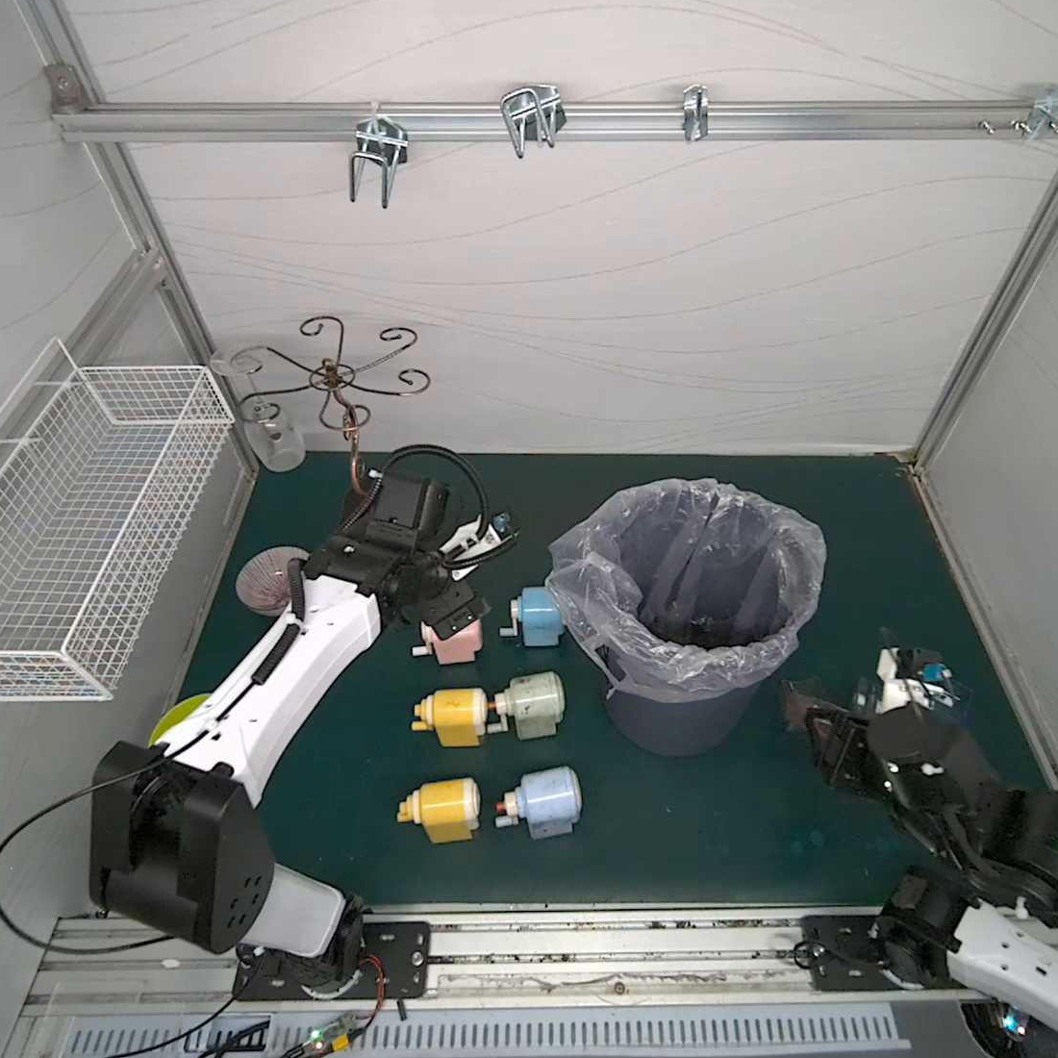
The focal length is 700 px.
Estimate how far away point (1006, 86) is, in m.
0.825
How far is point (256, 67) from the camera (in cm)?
80.1
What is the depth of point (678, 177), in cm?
89.6
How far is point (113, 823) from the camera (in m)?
0.426
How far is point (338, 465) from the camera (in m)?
0.997
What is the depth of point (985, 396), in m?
1.123
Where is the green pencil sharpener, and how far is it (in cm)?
(536, 702), 85.9 cm
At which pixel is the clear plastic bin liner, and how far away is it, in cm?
(672, 587), 87.6 cm
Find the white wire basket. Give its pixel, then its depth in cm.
(37, 571), 69.6 cm
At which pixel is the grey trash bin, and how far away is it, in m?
(696, 728), 0.900 m
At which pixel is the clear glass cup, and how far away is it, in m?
(269, 435), 0.992 m
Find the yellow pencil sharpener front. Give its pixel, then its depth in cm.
(448, 810), 77.4 cm
